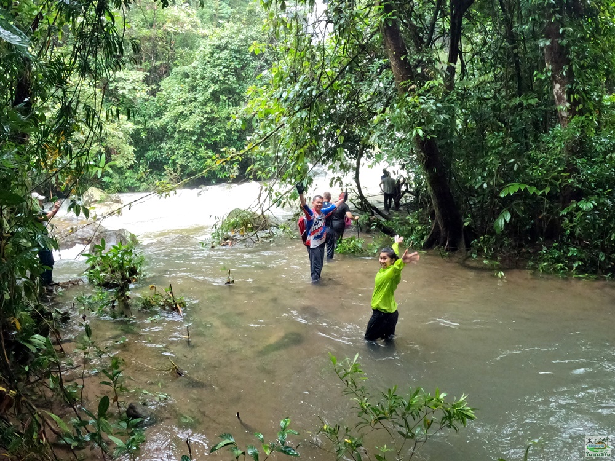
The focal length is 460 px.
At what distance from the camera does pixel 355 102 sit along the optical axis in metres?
10.1

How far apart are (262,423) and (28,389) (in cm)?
194

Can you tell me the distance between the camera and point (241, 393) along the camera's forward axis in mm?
4598

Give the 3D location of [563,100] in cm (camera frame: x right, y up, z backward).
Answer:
(467, 238, -840)

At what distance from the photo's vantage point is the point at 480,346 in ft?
18.9

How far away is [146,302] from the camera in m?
6.80

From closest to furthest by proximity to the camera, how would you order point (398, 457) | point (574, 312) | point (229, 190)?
1. point (398, 457)
2. point (574, 312)
3. point (229, 190)

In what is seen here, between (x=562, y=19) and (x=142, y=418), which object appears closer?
(x=142, y=418)

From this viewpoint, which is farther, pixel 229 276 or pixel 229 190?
pixel 229 190

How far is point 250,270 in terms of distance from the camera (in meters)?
9.45

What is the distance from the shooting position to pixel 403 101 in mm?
8094

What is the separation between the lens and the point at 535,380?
4.90 m

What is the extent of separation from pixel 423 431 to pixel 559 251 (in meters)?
6.39

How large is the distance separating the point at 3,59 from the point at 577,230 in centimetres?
872

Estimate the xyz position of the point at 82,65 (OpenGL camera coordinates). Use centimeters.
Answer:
(-188, 137, -382)

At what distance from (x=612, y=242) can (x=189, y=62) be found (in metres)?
23.1

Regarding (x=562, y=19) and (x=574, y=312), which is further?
(x=562, y=19)

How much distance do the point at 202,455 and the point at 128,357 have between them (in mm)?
2007

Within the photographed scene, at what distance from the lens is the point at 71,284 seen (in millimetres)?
8117

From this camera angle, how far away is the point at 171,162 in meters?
24.5

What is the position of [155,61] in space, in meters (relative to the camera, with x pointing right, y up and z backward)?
(-8.55, 9.52, -25.81)

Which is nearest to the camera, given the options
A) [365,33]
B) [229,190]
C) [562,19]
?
[562,19]

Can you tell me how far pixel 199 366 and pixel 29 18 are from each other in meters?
3.82
